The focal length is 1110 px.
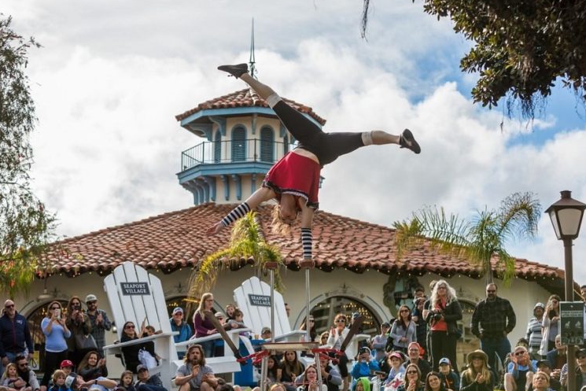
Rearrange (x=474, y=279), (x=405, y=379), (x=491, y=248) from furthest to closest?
(x=474, y=279) > (x=491, y=248) > (x=405, y=379)

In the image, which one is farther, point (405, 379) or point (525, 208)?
point (525, 208)

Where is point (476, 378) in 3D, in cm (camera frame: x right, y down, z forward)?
(205, 204, 1238)

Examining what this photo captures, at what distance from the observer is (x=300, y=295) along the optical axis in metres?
22.9

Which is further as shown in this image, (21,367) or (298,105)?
(298,105)

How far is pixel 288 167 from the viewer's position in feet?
31.1

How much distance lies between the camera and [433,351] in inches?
518

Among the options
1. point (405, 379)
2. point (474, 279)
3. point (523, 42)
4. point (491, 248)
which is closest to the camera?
point (523, 42)

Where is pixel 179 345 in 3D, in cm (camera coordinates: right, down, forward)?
(-142, 188, 1385)

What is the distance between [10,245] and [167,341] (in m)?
3.21

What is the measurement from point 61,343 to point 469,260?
7.54 m

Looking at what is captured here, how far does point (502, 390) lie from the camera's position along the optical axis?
1490 cm

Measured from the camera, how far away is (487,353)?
13729 mm

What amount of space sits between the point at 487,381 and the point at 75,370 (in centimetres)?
513

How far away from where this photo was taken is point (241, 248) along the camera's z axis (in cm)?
1970

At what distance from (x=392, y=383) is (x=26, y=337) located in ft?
15.9

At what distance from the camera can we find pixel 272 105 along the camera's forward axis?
375 inches

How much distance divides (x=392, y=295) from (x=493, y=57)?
12650 millimetres

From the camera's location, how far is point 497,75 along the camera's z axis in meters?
10.9

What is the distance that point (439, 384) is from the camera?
38.9 feet

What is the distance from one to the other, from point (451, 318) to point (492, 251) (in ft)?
16.7

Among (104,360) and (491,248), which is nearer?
(104,360)

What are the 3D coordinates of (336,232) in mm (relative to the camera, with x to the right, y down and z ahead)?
(1005, 859, 25670)
